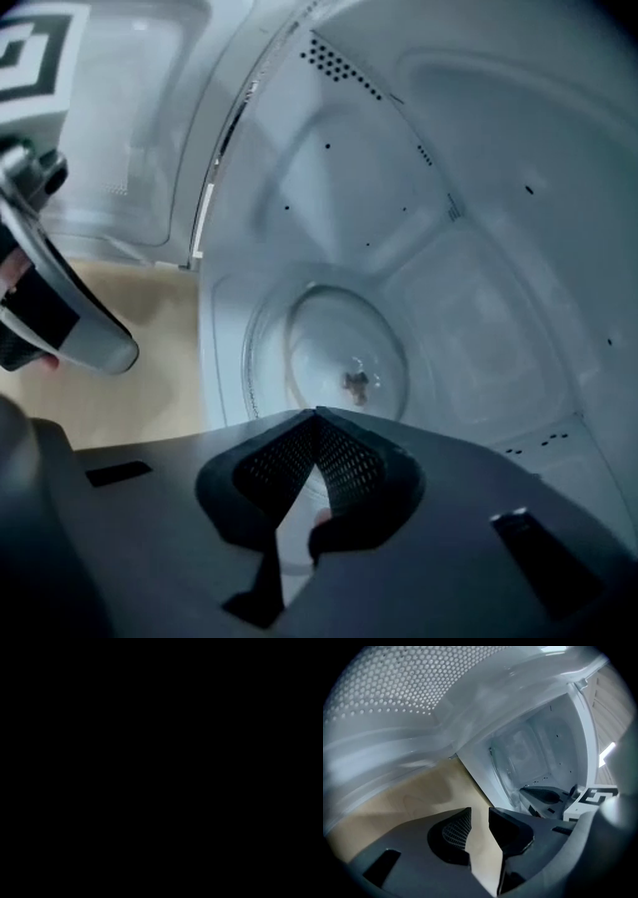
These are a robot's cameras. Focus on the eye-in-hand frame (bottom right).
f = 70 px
Of pixel [505, 812] and pixel [531, 774], the more distant from the viewpoint is pixel [531, 774].
The distance from the camera to the pale wooden tabletop near [416, 793] comes out to 7.4 centimeters.
Comparing pixel [458, 834] with pixel [527, 823], the object at greater depth is pixel [458, 834].
The scene depth at pixel [416, 813] is 6.4 centimeters.
The scene depth at pixel [477, 740] is 10.6 centimeters.
The camera sees pixel [429, 774] at a depth of 9.8 centimeters.
